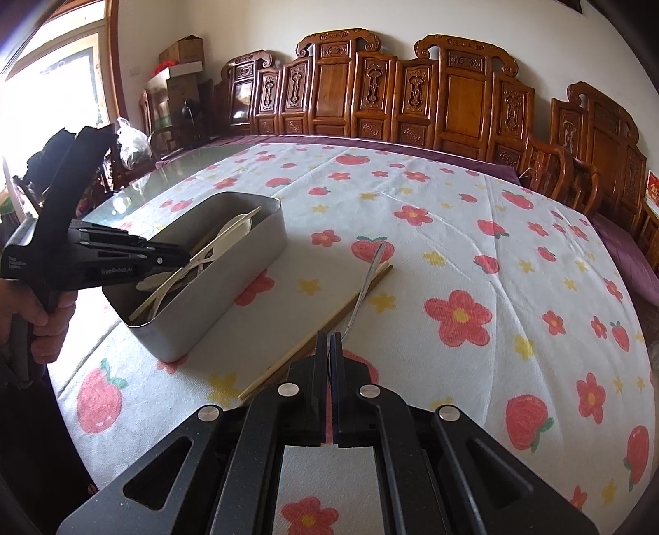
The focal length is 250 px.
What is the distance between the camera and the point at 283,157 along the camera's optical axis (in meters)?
0.581

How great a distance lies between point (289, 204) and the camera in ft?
1.255

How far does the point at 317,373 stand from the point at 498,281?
248mm

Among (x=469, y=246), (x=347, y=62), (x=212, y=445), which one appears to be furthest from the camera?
(x=347, y=62)

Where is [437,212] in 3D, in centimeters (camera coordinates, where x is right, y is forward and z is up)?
(16.5, 35.1, 10.0)

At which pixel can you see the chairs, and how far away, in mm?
(412, 99), 959 mm

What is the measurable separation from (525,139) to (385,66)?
30.37 inches

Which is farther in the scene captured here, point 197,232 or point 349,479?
point 197,232

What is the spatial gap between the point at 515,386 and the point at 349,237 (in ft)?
0.802

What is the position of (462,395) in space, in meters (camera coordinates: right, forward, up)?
(0.102, 0.157, -0.089)

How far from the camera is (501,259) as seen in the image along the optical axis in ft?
0.881

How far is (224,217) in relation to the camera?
32.5 centimetres

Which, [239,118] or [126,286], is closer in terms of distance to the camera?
[126,286]

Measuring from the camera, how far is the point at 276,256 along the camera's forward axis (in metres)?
0.282

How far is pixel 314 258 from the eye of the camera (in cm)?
28.1

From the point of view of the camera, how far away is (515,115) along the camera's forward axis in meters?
0.738

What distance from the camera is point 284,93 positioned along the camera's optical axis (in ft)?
4.072

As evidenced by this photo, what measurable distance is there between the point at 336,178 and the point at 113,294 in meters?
0.406
